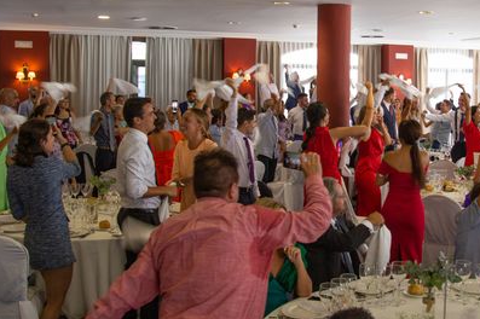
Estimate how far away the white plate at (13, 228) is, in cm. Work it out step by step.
Edges: (0, 229), (24, 228)
Actual span ≈ 19.4 cm
Apparent span = √((24 − 0)² + (229 − 228)²) = 24 px
Focal length ≈ 650 px
Depth = focal length × actual span / apparent span = 650 × 19.4 / 24 = 525.4 cm
